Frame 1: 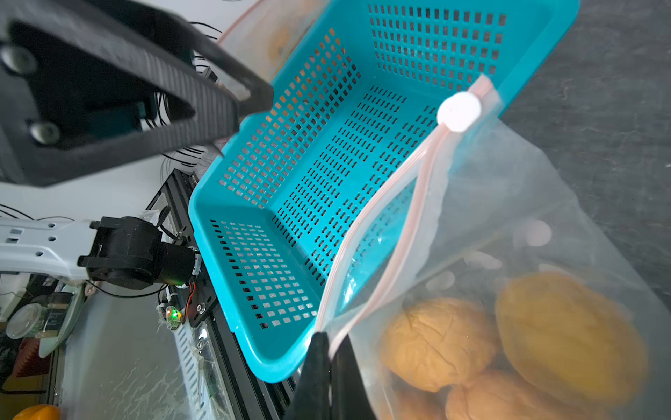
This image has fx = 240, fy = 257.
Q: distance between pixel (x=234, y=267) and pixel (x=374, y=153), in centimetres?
21.8
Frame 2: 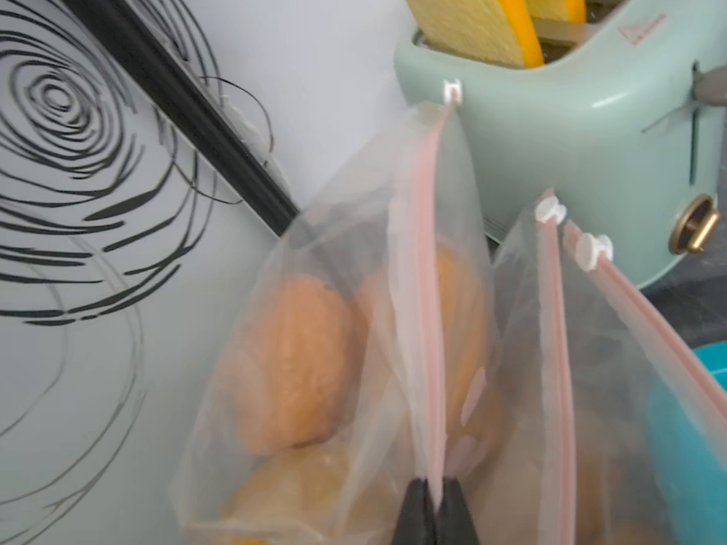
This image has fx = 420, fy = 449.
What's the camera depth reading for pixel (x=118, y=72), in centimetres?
41.7
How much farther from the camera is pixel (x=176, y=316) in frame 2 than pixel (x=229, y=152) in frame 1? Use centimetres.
8.9
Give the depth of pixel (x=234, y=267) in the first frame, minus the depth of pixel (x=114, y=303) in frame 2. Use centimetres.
-10.7
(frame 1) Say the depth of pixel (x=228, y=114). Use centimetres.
9.3
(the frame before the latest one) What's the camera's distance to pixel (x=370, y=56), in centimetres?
34.2
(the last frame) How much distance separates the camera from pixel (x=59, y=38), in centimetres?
38.0
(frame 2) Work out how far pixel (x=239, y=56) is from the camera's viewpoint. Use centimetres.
45.2
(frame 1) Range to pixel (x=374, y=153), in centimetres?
31.6
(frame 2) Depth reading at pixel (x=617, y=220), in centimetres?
21.9
